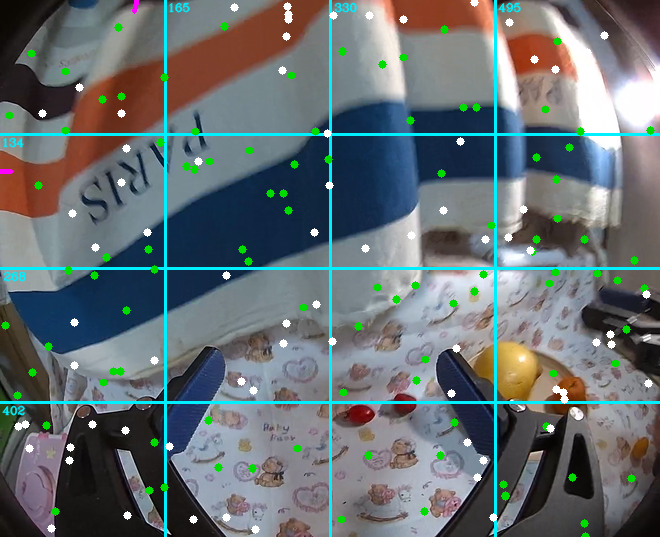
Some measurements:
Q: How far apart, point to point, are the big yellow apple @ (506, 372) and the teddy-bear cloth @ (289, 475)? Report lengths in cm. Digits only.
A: 23
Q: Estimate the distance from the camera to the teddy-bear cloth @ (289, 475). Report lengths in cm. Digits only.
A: 19
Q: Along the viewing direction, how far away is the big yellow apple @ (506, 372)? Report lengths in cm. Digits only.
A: 18
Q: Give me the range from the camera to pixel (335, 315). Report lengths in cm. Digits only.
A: 14
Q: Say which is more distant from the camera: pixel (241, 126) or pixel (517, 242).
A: pixel (517, 242)
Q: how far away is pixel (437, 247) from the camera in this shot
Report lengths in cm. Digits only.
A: 33
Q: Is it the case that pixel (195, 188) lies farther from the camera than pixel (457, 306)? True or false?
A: false
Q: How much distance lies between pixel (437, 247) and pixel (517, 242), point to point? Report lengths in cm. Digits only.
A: 18
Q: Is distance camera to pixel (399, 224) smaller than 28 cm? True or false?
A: true
